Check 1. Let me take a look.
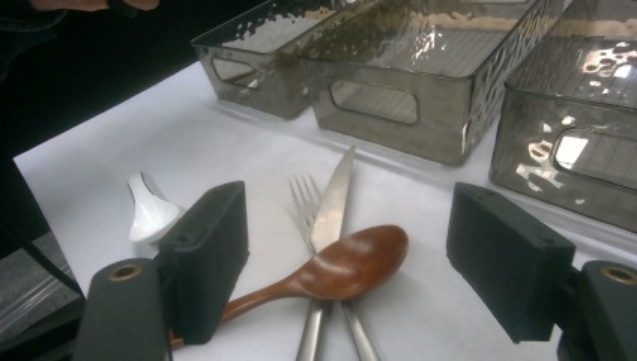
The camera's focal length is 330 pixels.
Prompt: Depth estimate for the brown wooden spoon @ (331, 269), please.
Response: approximately 18.4 centimeters

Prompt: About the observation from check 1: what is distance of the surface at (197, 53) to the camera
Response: approximately 39.7 centimeters

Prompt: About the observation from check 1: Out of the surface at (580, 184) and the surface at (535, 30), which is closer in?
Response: the surface at (580, 184)

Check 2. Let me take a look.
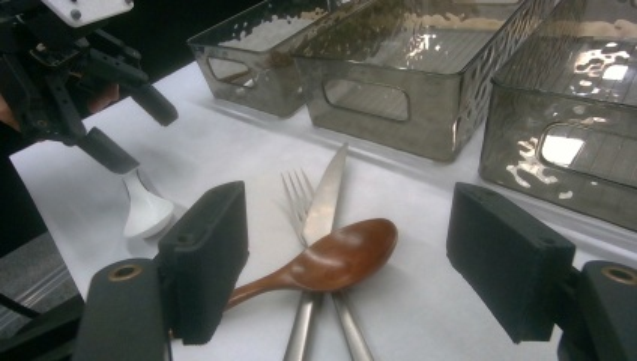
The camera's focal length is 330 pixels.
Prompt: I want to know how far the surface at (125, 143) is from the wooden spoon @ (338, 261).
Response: approximately 34.1 centimeters

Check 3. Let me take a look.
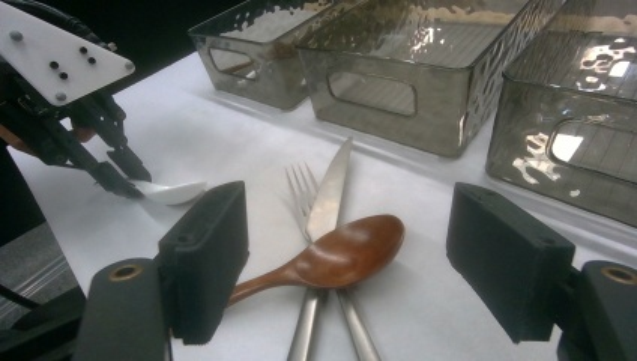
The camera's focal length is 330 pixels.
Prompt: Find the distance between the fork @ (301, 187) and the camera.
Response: approximately 26.8 centimeters

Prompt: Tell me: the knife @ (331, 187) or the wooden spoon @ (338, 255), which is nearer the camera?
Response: the wooden spoon

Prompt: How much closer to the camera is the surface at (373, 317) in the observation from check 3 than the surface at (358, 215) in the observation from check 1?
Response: 6.0 centimeters

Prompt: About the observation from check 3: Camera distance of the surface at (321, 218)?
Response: approximately 22.6 centimeters

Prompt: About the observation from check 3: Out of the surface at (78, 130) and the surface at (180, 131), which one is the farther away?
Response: the surface at (180, 131)

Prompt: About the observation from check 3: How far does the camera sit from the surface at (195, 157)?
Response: approximately 33.0 centimeters

